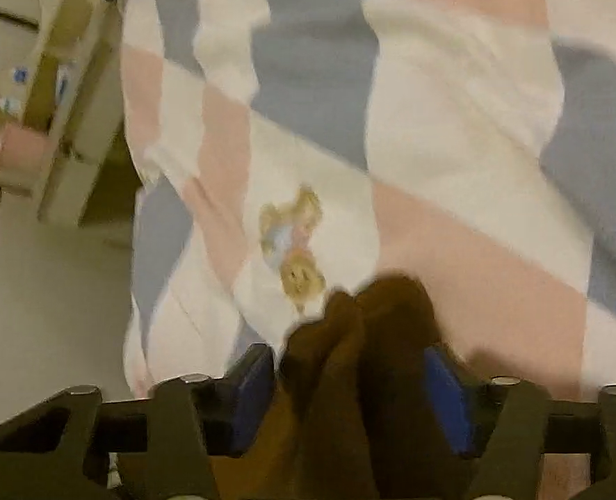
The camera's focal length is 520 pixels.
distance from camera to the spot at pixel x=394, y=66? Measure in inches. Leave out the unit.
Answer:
9.1
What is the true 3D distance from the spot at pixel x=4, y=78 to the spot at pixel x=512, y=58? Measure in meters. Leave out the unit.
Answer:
1.393
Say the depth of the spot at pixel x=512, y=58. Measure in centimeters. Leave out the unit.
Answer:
18.5
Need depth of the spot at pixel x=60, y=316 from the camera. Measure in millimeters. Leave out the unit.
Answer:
1241
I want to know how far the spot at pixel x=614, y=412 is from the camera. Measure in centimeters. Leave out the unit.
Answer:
7.6
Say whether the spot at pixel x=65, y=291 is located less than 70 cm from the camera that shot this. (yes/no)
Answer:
No.
